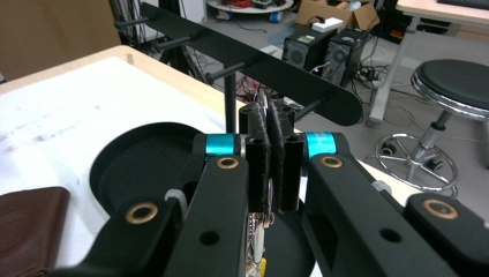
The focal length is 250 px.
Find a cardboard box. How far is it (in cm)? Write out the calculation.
Location: (360, 19)
Edge pixels: (298, 13), (376, 15)
Span in pixels = √((376 − 298)² + (15 − 13)²) = 78 px
Real span ≈ 69.8 cm
Distance from the camera = focal length × real span ÷ span in pixels = 250 × 69.8 ÷ 78 = 223.7 cm
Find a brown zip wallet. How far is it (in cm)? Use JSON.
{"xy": [32, 209], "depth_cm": 26.6}
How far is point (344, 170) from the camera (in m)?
0.07
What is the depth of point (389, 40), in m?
2.33
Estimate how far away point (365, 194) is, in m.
0.06
